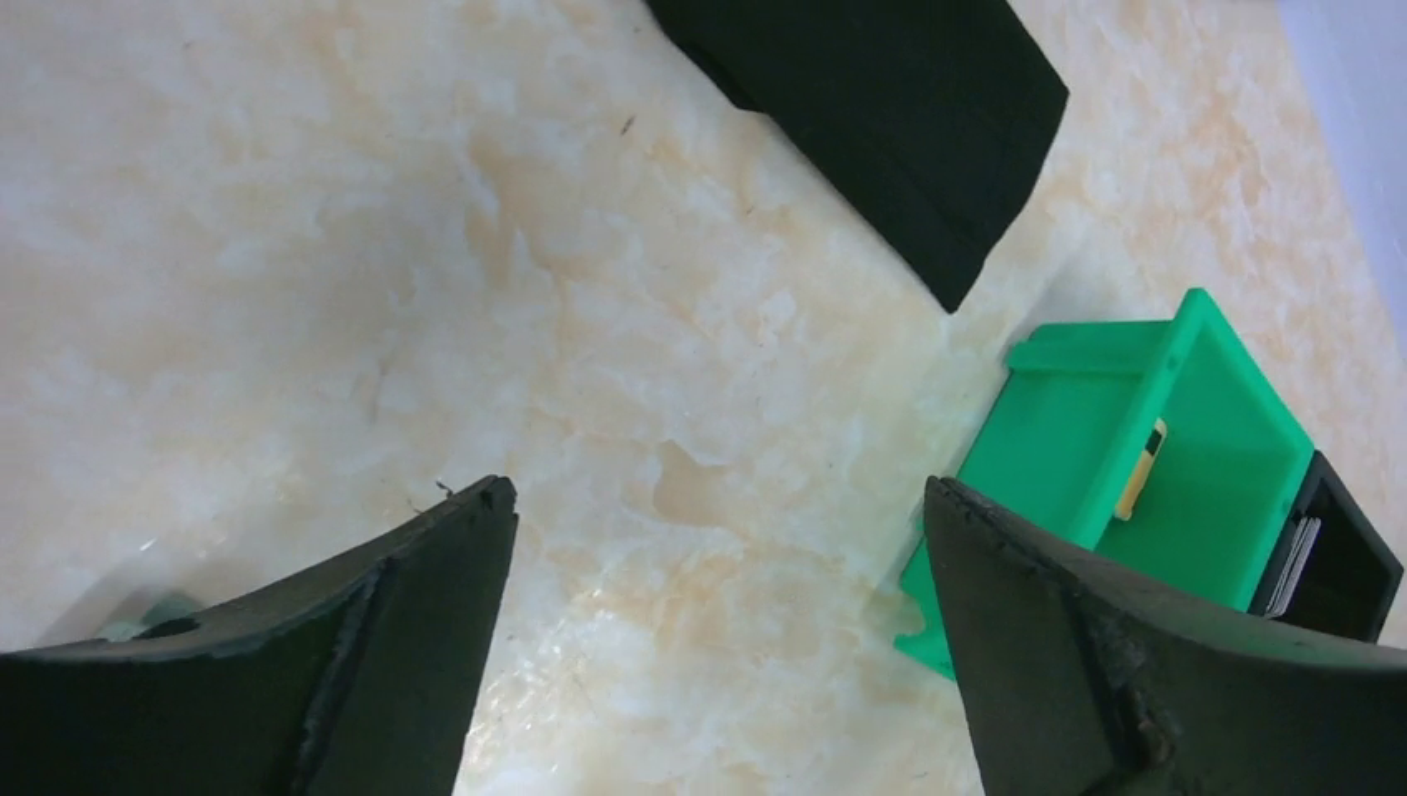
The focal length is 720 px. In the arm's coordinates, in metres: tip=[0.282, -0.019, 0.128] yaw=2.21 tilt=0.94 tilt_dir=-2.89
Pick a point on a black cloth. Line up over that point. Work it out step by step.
Black cloth: pixel (911, 92)
Where the gripper would land: (565, 447)
Error right in the picture: about 0.141 m
Error up in the picture: about 0.142 m
Picture right, in the arm's axes = (cos(yaw), sin(yaw)) = (cos(2.21), sin(2.21)) = (-0.597, 0.803)
Picture up, in the arm's axes = (-sin(yaw), cos(yaw)) = (-0.803, -0.597)
Move = error right * picture right + error up * picture up = 0.141 * (-0.597, 0.803) + 0.142 * (-0.803, -0.597) = (-0.198, 0.028) m
Goal = tip + move = (0.282, -0.019) + (-0.198, 0.028) = (0.084, 0.009) m
Length of the move = sqrt((-0.198)^2 + 0.028^2) = 0.200 m
Lined up before the move (within 0.02 m)? 0.200 >= 0.02, so no
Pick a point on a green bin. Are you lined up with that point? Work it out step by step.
Green bin: pixel (1115, 373)
Where the gripper would land: (565, 447)
Error right in the picture: about 0.208 m
Error up in the picture: about 0.026 m
Picture right, in the arm's axes = (cos(yaw), sin(yaw)) = (cos(2.21), sin(2.21)) = (-0.597, 0.803)
Picture up, in the arm's axes = (-sin(yaw), cos(yaw)) = (-0.803, -0.597)
Move = error right * picture right + error up * picture up = 0.208 * (-0.597, 0.803) + 0.026 * (-0.803, -0.597) = (-0.145, 0.152) m
Goal = tip + move = (0.282, -0.019) + (-0.145, 0.152) = (0.137, 0.133) m
Length of the move = sqrt((-0.145)^2 + 0.152^2) = 0.210 m
Lined up (within 0.02 m)? 0.210 >= 0.02, so no
